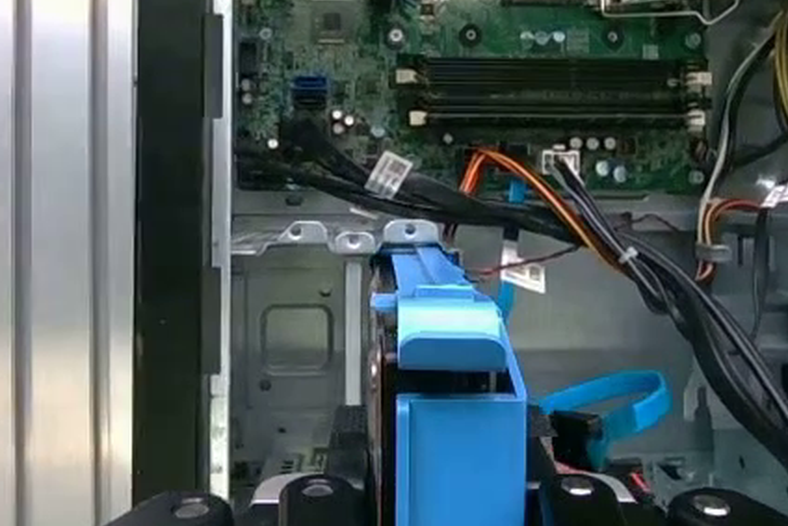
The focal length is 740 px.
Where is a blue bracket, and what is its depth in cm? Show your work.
Position in the image: (461, 443)
Endpoints: (397, 412), (527, 400)
Span in pixels = √((527 − 397)² + (412 − 400)²) = 131 px
Actual span ≈ 2.1 cm
Distance = focal length × actual span / span in pixels = 740 × 2.1 / 131 = 11.9 cm
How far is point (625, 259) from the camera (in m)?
0.320
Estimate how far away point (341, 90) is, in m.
0.376
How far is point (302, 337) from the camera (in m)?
0.384
